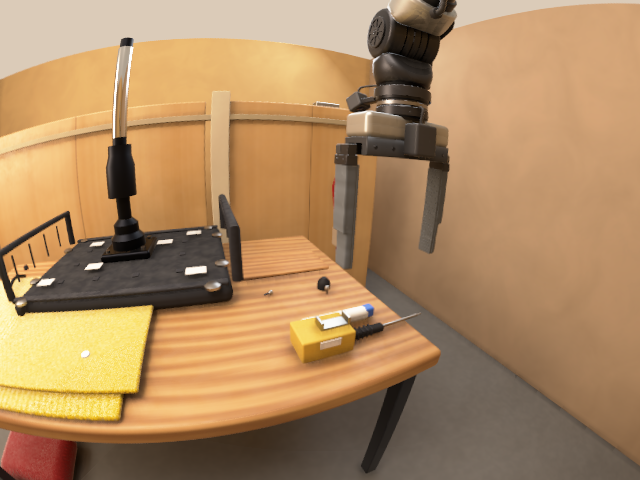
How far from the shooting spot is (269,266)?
39.67 inches

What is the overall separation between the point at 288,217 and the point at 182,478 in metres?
1.493

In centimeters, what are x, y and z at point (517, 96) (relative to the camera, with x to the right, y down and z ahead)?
(112.9, -82.1, 109.2)

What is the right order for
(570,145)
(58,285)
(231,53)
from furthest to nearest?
(231,53), (570,145), (58,285)

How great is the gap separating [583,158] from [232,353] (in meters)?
1.651

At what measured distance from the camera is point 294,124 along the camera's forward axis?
57.18 inches

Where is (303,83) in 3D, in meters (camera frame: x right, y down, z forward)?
(-0.149, -1.414, 2.149)

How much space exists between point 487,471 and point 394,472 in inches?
17.20

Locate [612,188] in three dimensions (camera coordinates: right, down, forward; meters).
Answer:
(1.357, -0.239, 0.696)

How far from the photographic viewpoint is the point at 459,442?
88.8 centimetres

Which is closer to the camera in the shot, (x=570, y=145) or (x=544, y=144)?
(x=570, y=145)

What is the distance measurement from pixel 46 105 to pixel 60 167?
121.5cm

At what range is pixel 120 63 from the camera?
656mm

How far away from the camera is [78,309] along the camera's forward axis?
55.8 centimetres

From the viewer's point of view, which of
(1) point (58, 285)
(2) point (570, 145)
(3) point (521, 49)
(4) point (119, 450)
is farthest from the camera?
(3) point (521, 49)

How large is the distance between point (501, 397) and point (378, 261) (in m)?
1.734

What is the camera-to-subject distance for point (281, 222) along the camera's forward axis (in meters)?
1.610

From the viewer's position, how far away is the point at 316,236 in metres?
1.736

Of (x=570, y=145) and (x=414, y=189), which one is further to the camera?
(x=414, y=189)

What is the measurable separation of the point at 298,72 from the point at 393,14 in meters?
2.289

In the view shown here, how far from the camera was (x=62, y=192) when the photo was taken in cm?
99.8

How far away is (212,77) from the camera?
182.9cm
